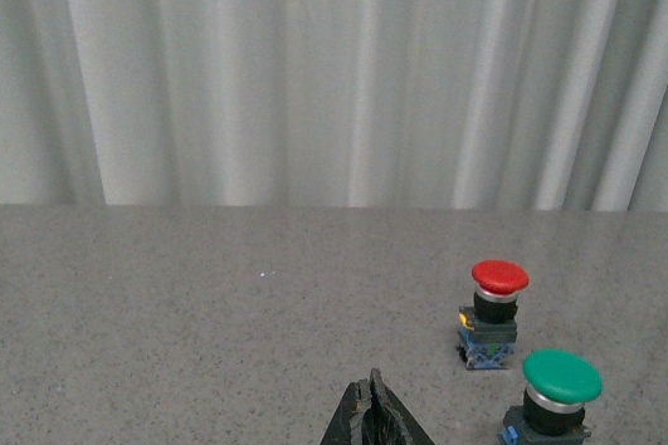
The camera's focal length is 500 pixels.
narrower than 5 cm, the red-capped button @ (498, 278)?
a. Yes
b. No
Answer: a
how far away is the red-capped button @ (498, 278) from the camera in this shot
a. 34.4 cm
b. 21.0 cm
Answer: a
